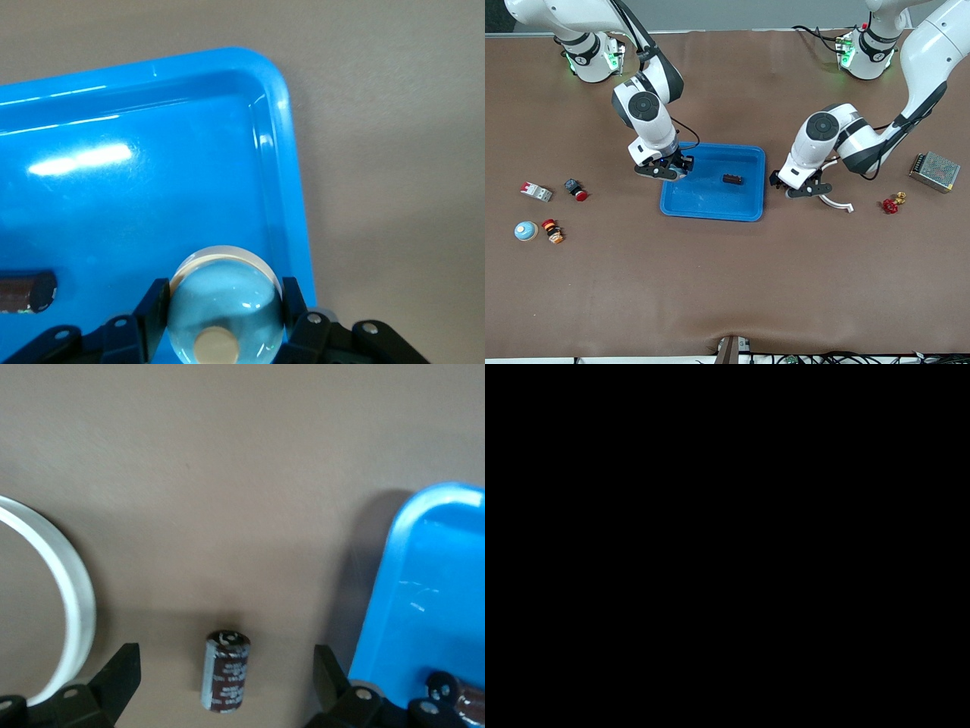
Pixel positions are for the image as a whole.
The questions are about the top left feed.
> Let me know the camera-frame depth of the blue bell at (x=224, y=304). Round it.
13 centimetres.
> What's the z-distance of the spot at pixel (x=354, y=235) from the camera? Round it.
22 centimetres.
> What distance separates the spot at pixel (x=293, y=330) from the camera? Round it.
11 centimetres.
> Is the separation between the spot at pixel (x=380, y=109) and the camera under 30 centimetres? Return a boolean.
True
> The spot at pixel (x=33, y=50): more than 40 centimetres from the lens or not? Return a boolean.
False
